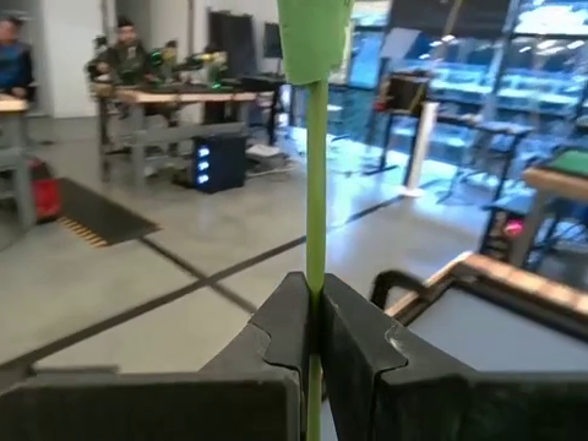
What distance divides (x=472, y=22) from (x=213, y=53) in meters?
2.85

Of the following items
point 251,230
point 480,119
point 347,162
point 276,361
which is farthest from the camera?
point 347,162

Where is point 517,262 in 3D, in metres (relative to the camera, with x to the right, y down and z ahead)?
(1.088, 0.207, 1.974)

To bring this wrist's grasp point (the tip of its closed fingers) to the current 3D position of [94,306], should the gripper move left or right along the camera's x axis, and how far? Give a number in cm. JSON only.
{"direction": "left", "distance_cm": 95.9}

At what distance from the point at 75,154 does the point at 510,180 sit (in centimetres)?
446.5

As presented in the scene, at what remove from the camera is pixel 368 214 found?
3407 millimetres

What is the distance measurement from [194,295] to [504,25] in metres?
4.14

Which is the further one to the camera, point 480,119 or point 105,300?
point 480,119

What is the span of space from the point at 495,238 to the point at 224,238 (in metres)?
1.74

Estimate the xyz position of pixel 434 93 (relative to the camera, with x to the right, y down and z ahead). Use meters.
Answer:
(1.473, -1.337, 4.255)

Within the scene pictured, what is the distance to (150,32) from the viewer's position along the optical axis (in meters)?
4.23

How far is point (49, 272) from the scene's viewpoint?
205.5 cm

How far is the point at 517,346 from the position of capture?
595 millimetres

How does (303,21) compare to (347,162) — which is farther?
(347,162)

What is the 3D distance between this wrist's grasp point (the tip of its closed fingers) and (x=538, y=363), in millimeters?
593

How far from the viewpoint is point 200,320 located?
6.071 feet

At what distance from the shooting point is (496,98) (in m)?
4.25

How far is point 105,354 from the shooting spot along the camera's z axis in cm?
157.6

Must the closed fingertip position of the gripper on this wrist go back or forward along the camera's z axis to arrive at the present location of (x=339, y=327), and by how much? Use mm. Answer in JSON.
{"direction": "back", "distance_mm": 32}

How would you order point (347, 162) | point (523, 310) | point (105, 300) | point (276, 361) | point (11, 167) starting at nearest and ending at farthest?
1. point (276, 361)
2. point (523, 310)
3. point (105, 300)
4. point (11, 167)
5. point (347, 162)

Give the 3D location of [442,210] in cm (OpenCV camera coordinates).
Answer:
(137.1, -9.5, 373.5)

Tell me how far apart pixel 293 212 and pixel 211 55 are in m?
1.44

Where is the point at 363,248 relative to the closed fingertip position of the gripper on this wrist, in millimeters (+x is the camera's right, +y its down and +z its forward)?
(475, 174, 2698)

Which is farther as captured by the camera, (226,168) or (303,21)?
(226,168)

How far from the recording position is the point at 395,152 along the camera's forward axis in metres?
4.84

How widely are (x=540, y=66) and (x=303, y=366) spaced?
4.87 metres

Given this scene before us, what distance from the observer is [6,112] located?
209.2 centimetres
